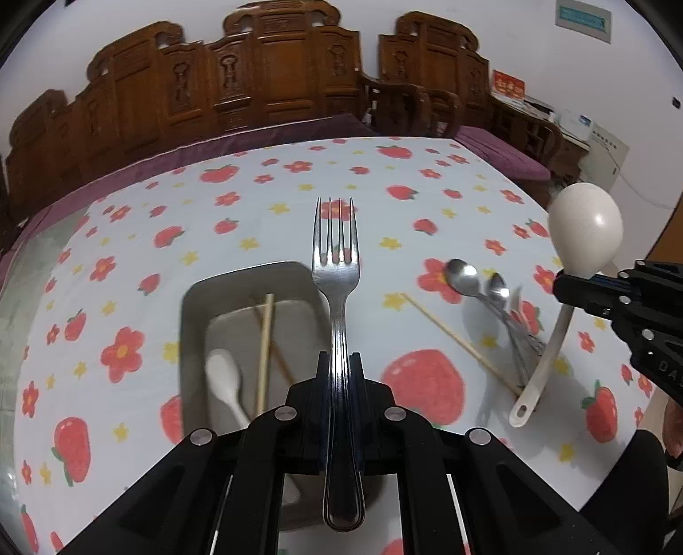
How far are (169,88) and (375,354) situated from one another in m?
1.32

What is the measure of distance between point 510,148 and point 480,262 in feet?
3.59

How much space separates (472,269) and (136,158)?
53.81 inches

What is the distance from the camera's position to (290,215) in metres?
0.38

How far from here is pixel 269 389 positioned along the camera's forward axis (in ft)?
0.70

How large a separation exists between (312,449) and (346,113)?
131.9cm

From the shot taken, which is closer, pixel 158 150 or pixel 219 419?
pixel 219 419

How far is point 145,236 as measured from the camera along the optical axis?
0.35m

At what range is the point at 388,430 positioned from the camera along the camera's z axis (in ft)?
0.24

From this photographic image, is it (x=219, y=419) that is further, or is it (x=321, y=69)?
(x=321, y=69)

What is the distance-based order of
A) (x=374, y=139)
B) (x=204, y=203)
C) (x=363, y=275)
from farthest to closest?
(x=374, y=139), (x=204, y=203), (x=363, y=275)

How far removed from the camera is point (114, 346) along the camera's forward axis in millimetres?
226

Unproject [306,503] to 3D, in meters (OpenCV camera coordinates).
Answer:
(-0.026, 0.168, 0.151)

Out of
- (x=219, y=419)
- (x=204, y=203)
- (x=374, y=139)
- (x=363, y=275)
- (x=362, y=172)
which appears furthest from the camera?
(x=374, y=139)

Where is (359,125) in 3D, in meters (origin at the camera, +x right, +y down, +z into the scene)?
(0.076, -0.630, 1.008)

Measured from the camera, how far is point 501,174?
21.75 inches

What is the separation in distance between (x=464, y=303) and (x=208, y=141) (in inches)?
44.04

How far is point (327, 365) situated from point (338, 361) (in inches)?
0.45

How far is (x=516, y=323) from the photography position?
0.26m

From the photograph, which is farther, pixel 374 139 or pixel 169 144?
pixel 169 144

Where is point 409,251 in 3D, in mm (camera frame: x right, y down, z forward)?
(86, -34, 339)

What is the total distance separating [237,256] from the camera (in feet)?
1.06

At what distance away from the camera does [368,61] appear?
1.03 metres
